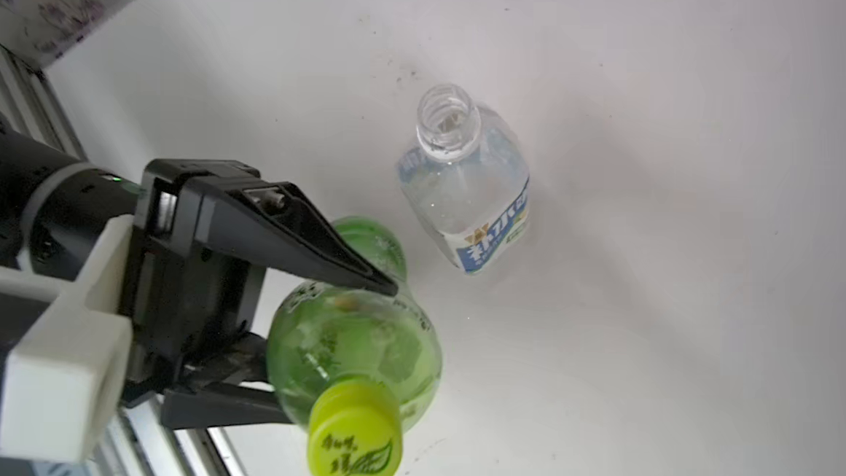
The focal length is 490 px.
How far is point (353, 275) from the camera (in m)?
0.203
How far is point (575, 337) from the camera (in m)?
0.377
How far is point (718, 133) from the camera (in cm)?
40.0
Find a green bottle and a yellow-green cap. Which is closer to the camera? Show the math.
Green bottle: at (355, 347), depth ≈ 18.1 cm
Yellow-green cap: at (355, 417), depth ≈ 14.9 cm
Comparison: 14.9 < 18.1
Closer to the camera: yellow-green cap
